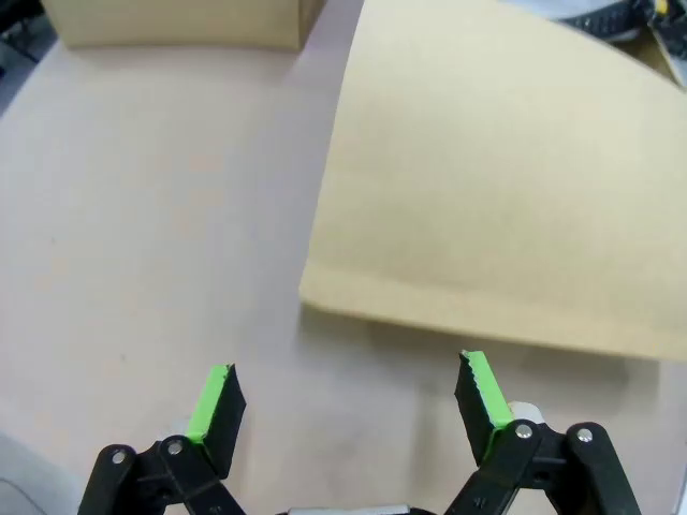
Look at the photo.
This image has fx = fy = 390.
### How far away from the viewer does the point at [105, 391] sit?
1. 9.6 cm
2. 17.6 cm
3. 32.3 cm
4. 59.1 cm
2

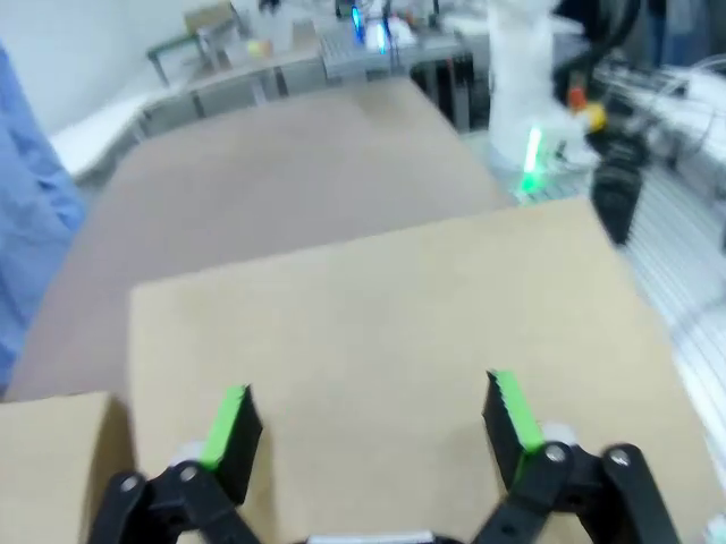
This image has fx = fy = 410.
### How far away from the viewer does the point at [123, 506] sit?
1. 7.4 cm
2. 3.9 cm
1

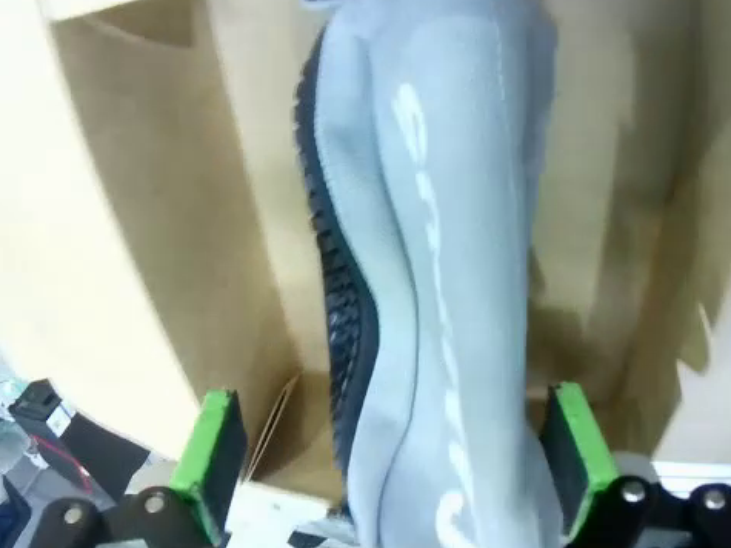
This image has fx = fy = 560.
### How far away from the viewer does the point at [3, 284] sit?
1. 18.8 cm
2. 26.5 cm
2

